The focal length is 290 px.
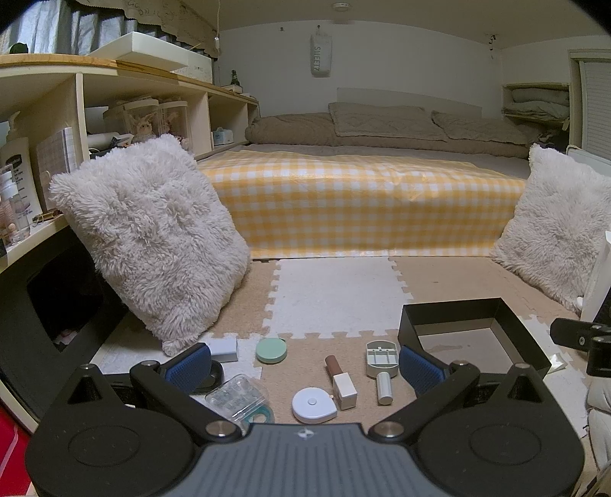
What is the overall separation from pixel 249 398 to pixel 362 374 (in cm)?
17.0

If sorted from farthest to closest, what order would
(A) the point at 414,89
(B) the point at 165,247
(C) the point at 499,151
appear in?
(A) the point at 414,89 > (C) the point at 499,151 > (B) the point at 165,247

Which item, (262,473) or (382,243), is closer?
(262,473)

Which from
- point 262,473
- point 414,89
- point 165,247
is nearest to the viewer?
point 262,473

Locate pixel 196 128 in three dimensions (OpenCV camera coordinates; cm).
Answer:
(-41.3, -57.6, 92.9)

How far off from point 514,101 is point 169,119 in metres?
2.453

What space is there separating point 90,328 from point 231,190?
439mm

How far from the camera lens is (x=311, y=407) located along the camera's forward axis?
0.340 metres

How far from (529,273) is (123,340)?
0.944m

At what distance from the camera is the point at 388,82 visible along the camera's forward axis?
1648 millimetres

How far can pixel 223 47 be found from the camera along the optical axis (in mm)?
1529

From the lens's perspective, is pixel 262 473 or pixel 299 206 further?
pixel 299 206

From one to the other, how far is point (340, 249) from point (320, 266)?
0.082 meters

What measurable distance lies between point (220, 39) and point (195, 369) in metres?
2.344

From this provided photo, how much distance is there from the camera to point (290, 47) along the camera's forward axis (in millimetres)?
1534

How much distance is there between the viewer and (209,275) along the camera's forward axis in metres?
0.500

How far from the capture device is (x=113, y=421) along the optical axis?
0.053 metres

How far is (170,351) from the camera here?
1.447 feet

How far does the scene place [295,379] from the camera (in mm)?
406

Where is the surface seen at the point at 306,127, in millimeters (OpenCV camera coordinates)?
(12, -915, 1559)

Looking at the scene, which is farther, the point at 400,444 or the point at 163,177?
the point at 163,177

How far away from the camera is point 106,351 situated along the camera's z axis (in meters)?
0.442

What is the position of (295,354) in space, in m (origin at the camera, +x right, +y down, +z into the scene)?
(-0.015, 0.124, 0.450)
